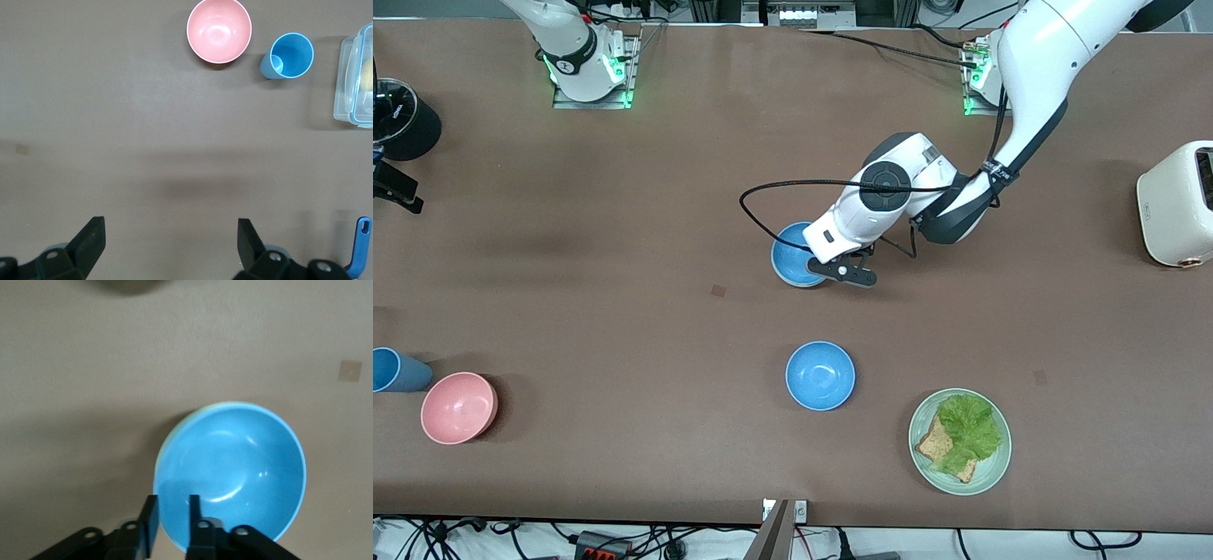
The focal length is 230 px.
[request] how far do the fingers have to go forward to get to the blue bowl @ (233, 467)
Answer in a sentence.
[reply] Only counting the approach direction, the blue bowl @ (233, 467) is forward of the fingertip plane by 0.072 m.
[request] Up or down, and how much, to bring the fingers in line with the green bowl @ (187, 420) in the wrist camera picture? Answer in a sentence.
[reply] The up/down move of the end effector in its own frame that lines it up with the green bowl @ (187, 420) is 0.062 m up.
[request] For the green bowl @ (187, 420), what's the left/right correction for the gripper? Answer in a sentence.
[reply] The off-center distance of the green bowl @ (187, 420) from the gripper centerline is 0.010 m right.
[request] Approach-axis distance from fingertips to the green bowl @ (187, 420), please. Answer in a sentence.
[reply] In the gripper's forward direction, the gap from the tips to the green bowl @ (187, 420) measures 0.034 m.
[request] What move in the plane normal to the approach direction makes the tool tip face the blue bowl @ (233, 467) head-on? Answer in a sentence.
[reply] To face the blue bowl @ (233, 467) head-on, the hand should translate 0.057 m right and 0.010 m up.
